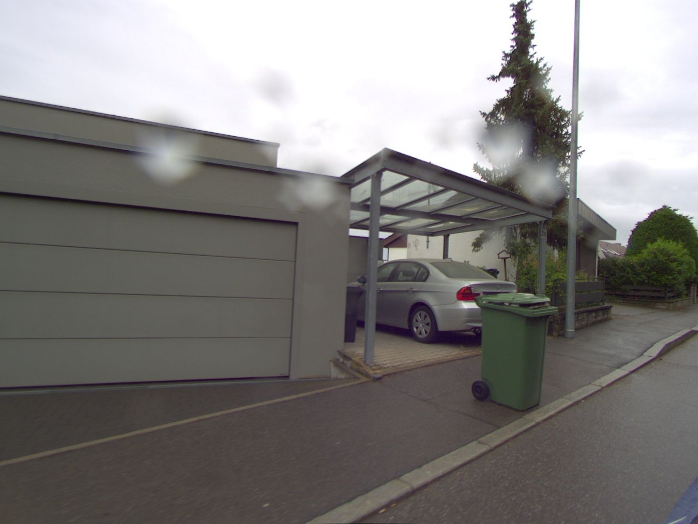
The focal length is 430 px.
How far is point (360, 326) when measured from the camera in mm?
8898

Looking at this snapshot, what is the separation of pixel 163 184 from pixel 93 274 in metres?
1.33

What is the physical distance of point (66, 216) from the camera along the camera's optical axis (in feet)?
17.4

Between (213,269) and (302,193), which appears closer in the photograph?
(213,269)

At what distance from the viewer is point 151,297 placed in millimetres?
5613

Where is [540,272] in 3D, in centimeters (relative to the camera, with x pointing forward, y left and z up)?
(845, -380, -19)

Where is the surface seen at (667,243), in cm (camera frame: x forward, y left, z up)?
(1736, -1319, 76)

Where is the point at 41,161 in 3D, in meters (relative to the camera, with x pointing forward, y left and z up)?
(5.15, 3.54, 1.12)

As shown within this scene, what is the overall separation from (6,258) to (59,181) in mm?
1003

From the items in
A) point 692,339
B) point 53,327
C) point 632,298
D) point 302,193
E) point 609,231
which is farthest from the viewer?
point 632,298

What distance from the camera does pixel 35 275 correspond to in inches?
204

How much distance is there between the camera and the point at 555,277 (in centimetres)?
875

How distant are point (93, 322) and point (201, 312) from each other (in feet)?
4.02

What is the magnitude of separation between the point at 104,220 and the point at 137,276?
758 mm

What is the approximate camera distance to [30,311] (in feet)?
16.9

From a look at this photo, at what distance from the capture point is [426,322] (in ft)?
23.6

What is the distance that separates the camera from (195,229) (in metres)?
5.80

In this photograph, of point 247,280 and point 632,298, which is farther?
point 632,298

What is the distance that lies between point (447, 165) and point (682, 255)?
15980 mm

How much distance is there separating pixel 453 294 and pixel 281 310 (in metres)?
2.70

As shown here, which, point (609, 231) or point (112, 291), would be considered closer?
point (112, 291)

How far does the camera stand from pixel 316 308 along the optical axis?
6.30 meters

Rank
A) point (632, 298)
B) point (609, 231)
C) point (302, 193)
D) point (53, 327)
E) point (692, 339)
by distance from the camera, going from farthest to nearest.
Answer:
point (632, 298) > point (609, 231) > point (692, 339) > point (302, 193) > point (53, 327)
